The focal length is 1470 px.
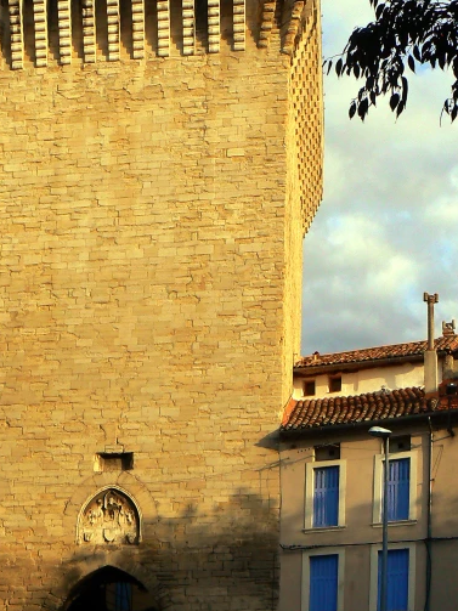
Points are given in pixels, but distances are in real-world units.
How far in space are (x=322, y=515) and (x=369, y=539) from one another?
3.62 feet

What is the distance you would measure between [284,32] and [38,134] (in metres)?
5.71

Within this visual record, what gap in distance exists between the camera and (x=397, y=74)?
12907mm

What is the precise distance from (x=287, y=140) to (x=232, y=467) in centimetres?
684

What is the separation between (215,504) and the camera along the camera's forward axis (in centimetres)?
2871

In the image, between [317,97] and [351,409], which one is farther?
[317,97]

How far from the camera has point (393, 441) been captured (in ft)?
93.7

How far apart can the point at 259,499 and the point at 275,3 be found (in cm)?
1018

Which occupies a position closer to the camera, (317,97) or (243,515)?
(243,515)

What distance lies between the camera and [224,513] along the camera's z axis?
2864 cm

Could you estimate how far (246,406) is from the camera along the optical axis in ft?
95.3

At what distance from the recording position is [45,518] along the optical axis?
29.5 meters

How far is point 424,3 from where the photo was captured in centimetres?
1301

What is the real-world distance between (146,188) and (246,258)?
8.79 ft

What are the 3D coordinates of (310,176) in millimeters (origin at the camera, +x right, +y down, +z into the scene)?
(1991, -3150, 36033)

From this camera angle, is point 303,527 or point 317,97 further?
point 317,97

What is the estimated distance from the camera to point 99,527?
96.3 ft

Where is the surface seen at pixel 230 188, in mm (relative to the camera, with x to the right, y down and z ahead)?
(25, -2390, 30155)

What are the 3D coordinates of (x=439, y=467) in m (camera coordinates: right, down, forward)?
(3.93, 3.02, 27.70)

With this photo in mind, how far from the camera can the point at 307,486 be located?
2857 centimetres

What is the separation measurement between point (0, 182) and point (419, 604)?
12406 mm
